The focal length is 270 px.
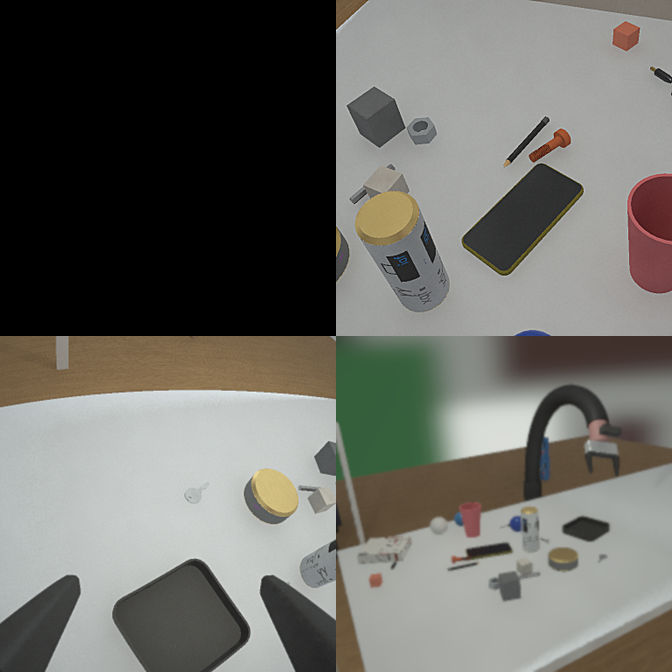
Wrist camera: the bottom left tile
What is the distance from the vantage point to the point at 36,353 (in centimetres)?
163.0

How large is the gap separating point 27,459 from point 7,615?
216 millimetres

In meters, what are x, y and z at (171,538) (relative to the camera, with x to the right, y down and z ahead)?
(0.005, 0.044, 0.346)

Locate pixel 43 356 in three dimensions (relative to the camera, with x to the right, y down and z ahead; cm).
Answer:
(-91.5, -106.1, 162.5)

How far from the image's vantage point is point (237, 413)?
509 mm

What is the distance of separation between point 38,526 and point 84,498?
7.2 centimetres

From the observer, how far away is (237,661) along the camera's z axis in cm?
28.3

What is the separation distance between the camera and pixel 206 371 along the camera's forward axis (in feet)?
6.322

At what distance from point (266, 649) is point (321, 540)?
0.208 meters

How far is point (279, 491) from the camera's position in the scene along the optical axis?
382 millimetres

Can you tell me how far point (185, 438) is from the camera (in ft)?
1.440

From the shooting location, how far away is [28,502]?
0.323 m

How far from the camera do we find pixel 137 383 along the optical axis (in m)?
1.659

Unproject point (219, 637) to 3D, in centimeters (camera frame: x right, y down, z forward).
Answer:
(6.0, 15.8, 29.2)

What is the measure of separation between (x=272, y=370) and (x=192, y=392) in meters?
2.244

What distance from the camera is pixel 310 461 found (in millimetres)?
493
